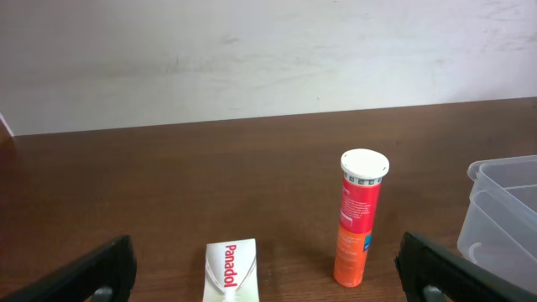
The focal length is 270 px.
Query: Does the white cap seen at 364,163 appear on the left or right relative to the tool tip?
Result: Relative to the gripper, the white cap seen at 364,163 is on the right.
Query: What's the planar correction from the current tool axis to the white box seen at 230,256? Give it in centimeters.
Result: Aligning the claw with the white box seen at 230,256 in the gripper frame takes 3.7 centimeters to the left and 13.3 centimeters down.
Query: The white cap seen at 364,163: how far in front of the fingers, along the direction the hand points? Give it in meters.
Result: Counting only the direction the gripper points, the white cap seen at 364,163 is ahead of the jaw tips by 0.106 meters.
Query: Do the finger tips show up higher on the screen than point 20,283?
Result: Yes.
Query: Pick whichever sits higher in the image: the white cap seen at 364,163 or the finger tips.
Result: The white cap seen at 364,163 is higher in the image.
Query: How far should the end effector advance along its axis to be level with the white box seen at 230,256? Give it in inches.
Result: The forward distance from the fingertips along the gripper's axis to the white box seen at 230,256 is 4.7 inches.
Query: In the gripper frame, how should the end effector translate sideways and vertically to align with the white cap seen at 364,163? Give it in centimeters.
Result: To center the white cap seen at 364,163 on the tool axis, the gripper moves 7.1 centimeters to the right and 2.4 centimeters down.
